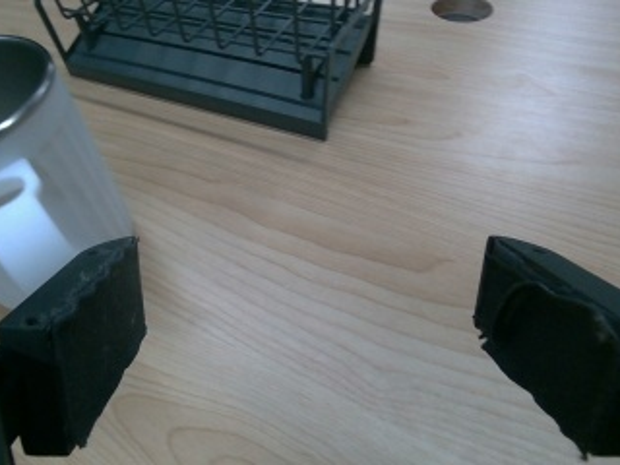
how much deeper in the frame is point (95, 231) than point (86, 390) 11.5 centimeters
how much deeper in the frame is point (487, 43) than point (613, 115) 5.6 centimeters
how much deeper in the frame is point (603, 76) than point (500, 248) 21.1 centimeters
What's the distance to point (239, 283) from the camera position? 20.7 centimeters
